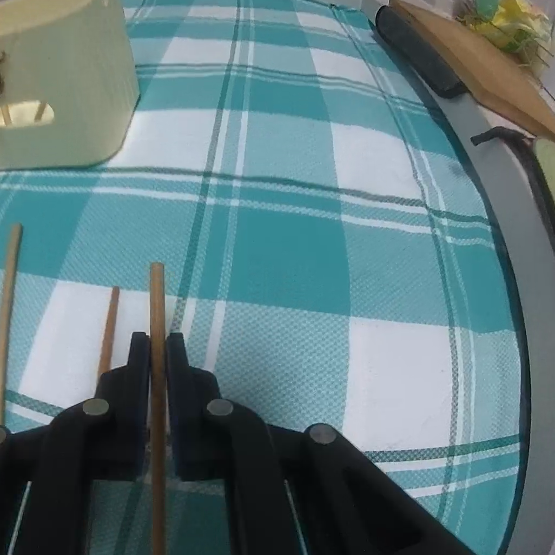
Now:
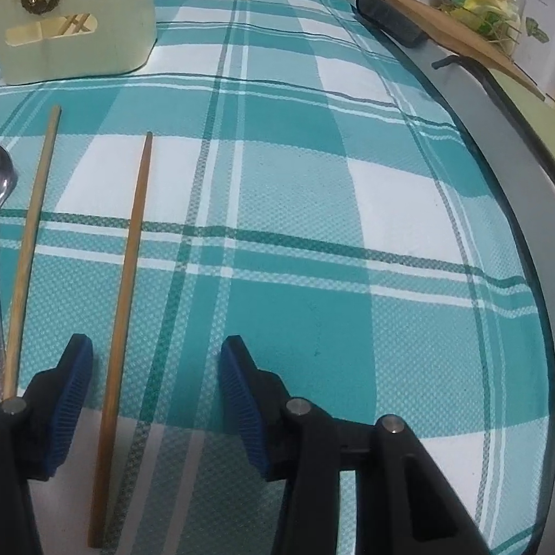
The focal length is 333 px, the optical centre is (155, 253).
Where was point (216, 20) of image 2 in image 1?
[212, 61]
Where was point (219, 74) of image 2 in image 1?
[208, 169]
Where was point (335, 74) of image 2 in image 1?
[353, 154]
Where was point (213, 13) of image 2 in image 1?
[210, 48]
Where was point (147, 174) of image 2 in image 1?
[111, 356]
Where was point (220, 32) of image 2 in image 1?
[216, 83]
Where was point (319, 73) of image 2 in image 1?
[334, 155]
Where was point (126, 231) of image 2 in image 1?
hidden
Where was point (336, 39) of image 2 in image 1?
[355, 82]
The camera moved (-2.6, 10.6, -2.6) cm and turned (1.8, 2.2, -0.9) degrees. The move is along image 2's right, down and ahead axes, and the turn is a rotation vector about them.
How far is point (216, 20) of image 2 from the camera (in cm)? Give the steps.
In image 1: (212, 61)
Lens distortion: too large to triangulate
Estimated depth ≈ 35.3 cm
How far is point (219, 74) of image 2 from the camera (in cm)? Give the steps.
In image 1: (208, 169)
Lens distortion: too large to triangulate
Estimated depth ≈ 25.9 cm
